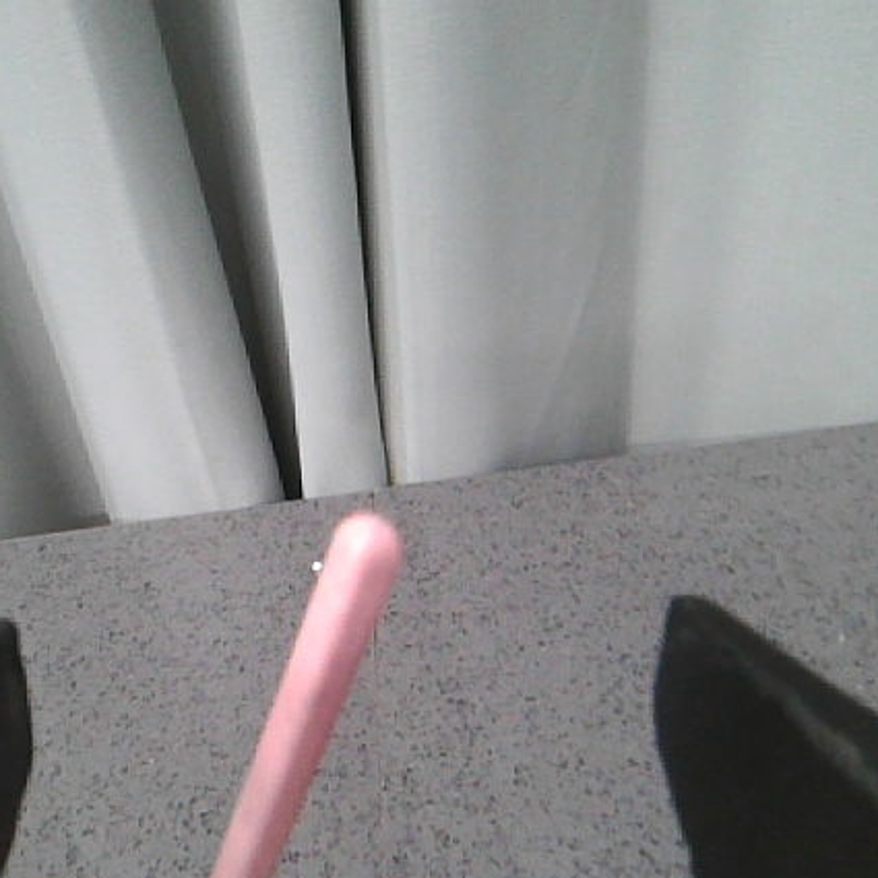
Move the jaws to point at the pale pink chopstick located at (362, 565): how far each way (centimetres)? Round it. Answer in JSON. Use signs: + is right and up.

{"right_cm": 0, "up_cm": 1}

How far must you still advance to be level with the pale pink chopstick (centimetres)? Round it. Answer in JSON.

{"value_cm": 1}

